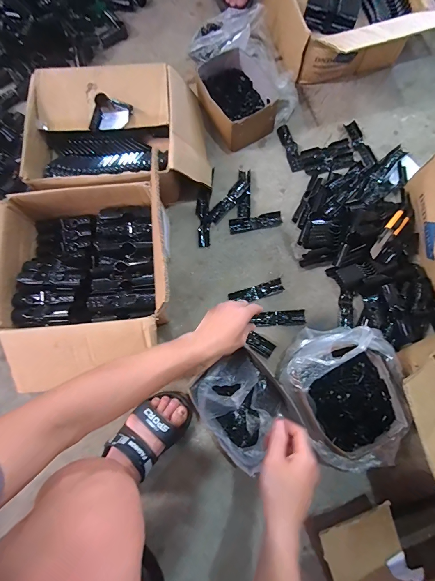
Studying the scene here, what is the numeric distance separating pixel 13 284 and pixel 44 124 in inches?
14.91

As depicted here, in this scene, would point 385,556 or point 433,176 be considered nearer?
point 385,556

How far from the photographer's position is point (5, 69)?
83.4 cm

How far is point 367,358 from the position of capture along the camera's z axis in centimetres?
61.6

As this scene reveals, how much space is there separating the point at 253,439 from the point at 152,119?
29.45 inches

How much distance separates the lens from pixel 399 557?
0.563 meters

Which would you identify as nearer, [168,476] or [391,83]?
[168,476]

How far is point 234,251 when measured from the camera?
73.7 centimetres

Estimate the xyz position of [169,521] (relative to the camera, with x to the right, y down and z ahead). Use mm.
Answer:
(-101, 482, 629)

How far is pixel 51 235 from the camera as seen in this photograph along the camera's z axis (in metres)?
0.723

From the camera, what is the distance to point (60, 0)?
81.2 centimetres

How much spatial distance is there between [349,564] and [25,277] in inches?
32.37

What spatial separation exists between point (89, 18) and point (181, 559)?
1.372 m

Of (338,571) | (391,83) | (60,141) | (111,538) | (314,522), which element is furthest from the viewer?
(391,83)

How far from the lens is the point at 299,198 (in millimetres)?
746

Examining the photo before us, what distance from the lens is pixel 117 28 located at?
0.874 metres

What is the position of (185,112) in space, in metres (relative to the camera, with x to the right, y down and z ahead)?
(-0.077, -0.427, 0.724)

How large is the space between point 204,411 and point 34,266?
1.533 ft

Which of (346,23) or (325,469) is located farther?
(346,23)

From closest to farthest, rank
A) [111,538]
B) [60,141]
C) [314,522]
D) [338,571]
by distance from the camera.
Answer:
1. [111,538]
2. [338,571]
3. [314,522]
4. [60,141]

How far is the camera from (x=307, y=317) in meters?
0.686

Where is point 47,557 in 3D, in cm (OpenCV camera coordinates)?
(-13.1, 20.6, 23.3)

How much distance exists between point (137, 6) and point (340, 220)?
88.1cm
